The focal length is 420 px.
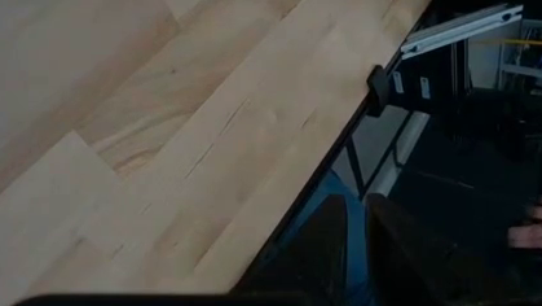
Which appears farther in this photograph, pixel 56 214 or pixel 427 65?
pixel 427 65

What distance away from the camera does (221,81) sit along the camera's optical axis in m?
0.28

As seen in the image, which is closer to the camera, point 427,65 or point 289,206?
point 289,206

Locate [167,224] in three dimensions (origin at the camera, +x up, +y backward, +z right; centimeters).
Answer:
(-4.6, -27.9, -6.5)

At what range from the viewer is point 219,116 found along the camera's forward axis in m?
0.29

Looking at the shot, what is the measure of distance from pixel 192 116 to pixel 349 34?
191 millimetres

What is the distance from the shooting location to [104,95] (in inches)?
8.71

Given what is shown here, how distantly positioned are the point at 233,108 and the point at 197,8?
72 millimetres

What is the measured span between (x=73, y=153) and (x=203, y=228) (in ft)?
0.37

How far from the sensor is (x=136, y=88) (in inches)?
9.21

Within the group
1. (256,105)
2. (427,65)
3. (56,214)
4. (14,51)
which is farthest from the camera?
(427,65)

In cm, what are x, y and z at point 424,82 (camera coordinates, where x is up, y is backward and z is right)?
(11.1, -63.2, 24.2)

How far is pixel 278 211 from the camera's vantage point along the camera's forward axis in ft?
1.23

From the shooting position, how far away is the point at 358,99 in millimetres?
434

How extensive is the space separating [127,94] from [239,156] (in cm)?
10.5

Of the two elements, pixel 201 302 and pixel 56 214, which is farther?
pixel 56 214

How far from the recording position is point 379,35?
1.411 feet

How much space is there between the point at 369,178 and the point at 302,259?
2.69 m

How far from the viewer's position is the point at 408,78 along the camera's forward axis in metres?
0.64

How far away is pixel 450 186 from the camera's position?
2779 millimetres

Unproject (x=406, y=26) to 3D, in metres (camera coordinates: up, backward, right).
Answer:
(0.150, -0.480, 0.162)

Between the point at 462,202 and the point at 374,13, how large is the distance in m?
2.61

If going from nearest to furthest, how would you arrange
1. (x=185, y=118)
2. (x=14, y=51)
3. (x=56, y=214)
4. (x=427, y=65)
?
(x=14, y=51), (x=56, y=214), (x=185, y=118), (x=427, y=65)
